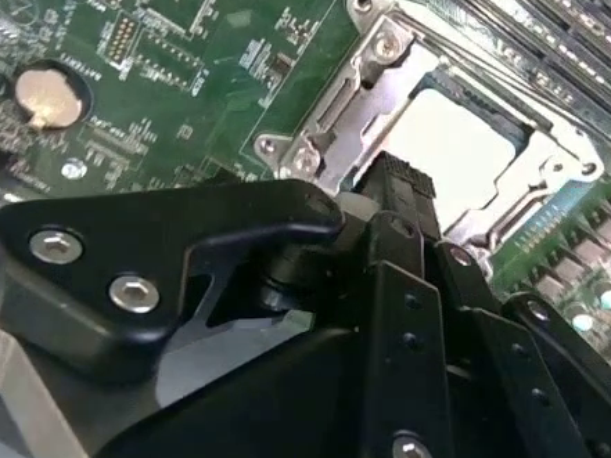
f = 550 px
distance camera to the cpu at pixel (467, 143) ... 17.3 centimetres
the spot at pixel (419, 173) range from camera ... 16.0 centimetres
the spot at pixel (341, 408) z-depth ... 7.4 centimetres
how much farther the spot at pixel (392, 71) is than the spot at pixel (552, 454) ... 9.3 centimetres
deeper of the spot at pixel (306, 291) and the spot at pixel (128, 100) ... The spot at pixel (128, 100)
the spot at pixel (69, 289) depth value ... 7.0 centimetres
